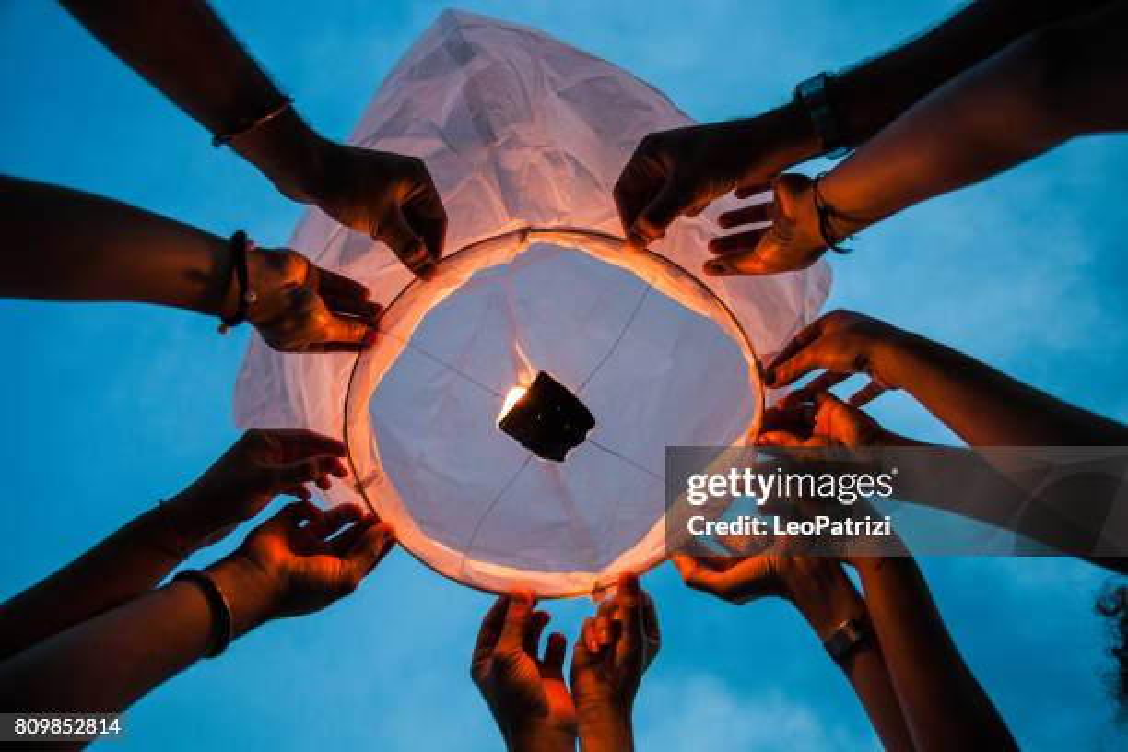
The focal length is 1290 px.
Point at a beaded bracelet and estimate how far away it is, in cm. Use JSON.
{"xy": [824, 220], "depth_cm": 102.2}
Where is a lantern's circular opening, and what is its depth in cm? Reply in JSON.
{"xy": [544, 406], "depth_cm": 108.7}
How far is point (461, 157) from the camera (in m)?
1.020
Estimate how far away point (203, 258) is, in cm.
96.3
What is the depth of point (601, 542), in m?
1.143
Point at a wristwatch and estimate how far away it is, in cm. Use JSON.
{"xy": [822, 115], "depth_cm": 102.4}
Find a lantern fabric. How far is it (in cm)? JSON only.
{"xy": [528, 321], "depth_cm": 116.3}
